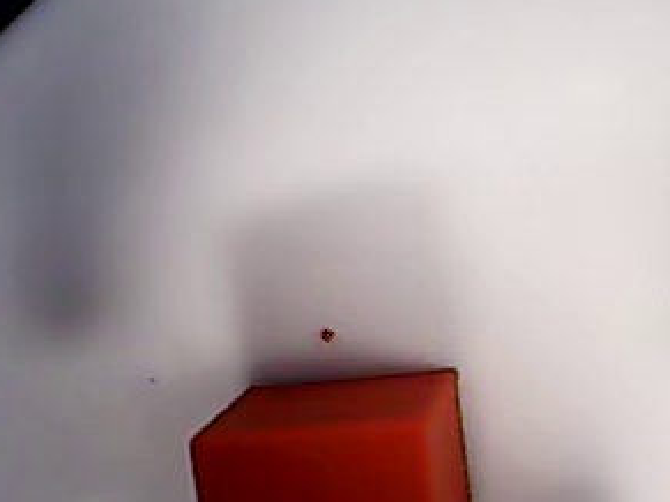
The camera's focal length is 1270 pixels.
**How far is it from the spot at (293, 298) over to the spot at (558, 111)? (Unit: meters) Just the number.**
0.029

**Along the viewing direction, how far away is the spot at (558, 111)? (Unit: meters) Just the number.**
0.110

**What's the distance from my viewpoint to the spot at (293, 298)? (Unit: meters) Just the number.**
0.115

